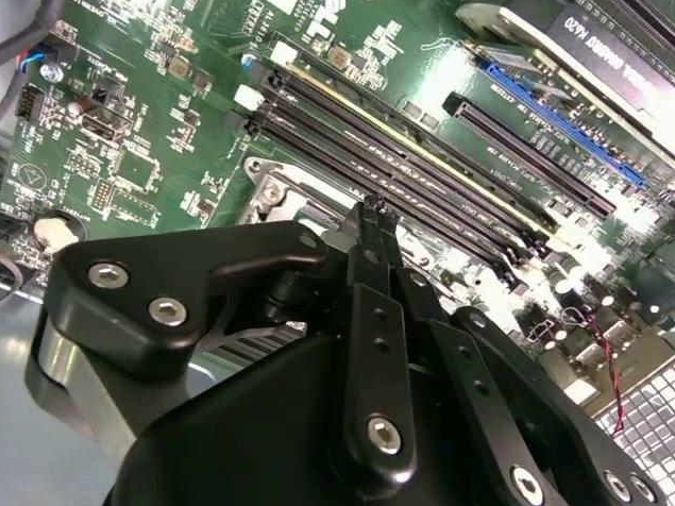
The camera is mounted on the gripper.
- pixel 80,307 distance from viewpoint: 3 in
- pixel 347,164 depth estimate: 7 in
- pixel 499,429 to pixel 18,76 straight line: 7 in
